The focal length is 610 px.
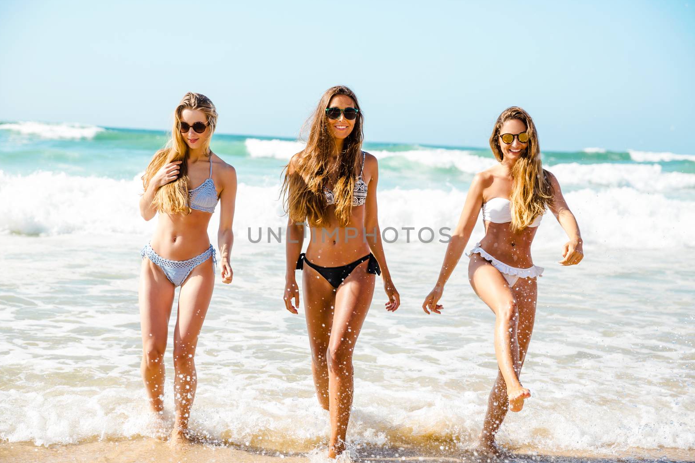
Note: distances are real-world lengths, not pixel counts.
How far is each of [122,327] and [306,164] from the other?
3.40 metres

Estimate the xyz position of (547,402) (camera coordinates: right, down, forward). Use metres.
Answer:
(1.60, 1.37, 4.87)

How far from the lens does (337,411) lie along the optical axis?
367 cm

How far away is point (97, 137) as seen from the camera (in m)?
25.7

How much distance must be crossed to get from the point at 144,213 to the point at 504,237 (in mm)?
2425

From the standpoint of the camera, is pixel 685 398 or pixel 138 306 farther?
pixel 138 306

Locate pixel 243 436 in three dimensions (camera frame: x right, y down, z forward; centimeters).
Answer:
(-71, 141, 416)

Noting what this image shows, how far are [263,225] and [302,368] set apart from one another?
7620 mm

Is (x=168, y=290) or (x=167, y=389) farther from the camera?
(x=167, y=389)

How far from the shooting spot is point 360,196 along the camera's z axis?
3967 millimetres

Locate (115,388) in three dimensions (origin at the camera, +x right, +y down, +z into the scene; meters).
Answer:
(-1.82, 1.24, 4.78)

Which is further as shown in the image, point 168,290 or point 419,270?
point 419,270

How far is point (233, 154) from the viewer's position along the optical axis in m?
27.1

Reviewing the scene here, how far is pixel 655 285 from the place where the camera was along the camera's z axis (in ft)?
28.9

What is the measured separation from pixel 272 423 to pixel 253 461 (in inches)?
19.6

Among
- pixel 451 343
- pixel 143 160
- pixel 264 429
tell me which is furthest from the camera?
pixel 143 160

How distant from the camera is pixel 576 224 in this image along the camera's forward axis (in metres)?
3.93

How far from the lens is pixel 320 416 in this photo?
438 cm

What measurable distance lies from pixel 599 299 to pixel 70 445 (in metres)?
6.53

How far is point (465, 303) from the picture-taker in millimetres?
7703

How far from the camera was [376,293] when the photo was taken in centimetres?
817

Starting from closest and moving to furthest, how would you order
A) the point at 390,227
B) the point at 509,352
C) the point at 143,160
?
the point at 509,352
the point at 390,227
the point at 143,160

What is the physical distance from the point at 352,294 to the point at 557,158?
3252cm
